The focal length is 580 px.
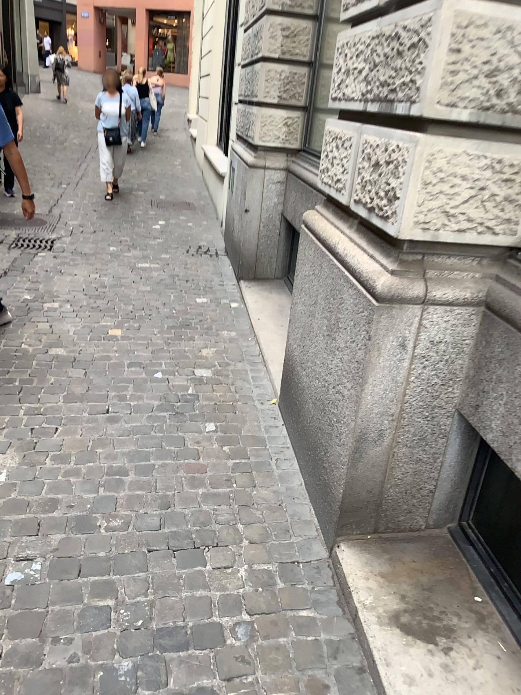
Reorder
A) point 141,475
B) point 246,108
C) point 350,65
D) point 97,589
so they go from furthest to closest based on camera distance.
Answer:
point 246,108
point 141,475
point 350,65
point 97,589

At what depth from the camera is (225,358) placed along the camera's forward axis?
11.1ft

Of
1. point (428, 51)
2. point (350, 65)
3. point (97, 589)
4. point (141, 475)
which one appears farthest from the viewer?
point (141, 475)

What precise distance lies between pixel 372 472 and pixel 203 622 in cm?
67

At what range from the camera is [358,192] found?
6.57 ft

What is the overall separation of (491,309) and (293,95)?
3462mm

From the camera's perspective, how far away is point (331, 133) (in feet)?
7.46

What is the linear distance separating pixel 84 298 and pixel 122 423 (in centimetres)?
170

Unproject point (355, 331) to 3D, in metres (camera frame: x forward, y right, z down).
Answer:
(1.84, 0.31, -0.03)

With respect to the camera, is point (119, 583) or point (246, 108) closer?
point (119, 583)

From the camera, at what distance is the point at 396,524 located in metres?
1.96

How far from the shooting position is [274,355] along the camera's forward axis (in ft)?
11.5

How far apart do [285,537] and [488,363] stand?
3.00 feet

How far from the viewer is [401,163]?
159 cm

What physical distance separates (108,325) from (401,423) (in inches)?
93.3

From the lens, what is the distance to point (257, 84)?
4520 mm

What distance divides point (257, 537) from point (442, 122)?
4.72 feet

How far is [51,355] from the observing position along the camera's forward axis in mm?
3230

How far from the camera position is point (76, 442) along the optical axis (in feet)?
8.05

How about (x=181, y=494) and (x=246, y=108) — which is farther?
(x=246, y=108)

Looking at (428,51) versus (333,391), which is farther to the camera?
(333,391)

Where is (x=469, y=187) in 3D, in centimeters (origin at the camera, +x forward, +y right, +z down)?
(155, 56, -41)

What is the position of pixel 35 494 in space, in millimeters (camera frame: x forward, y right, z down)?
(2113, -820, 564)
